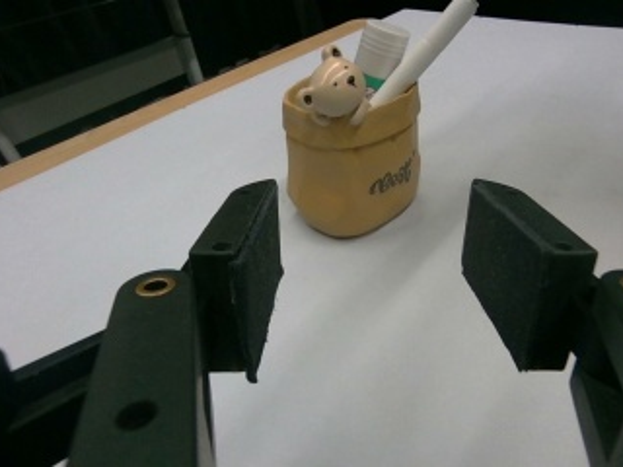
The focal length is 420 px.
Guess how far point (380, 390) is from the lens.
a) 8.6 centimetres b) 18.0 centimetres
b)
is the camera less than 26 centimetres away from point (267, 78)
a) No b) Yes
a)
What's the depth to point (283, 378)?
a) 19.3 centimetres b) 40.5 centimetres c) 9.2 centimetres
a)
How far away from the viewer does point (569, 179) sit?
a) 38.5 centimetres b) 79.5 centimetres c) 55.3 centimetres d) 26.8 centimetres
d)
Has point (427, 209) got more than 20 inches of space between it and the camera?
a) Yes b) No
b)
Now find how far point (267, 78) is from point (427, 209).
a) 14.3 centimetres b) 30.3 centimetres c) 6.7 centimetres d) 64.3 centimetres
b)
